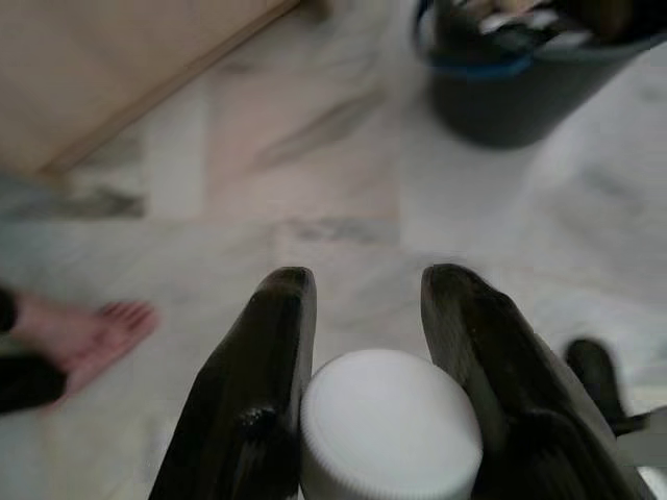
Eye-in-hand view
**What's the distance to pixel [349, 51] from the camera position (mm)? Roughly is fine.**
809 millimeters

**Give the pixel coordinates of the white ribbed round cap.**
[391, 427]

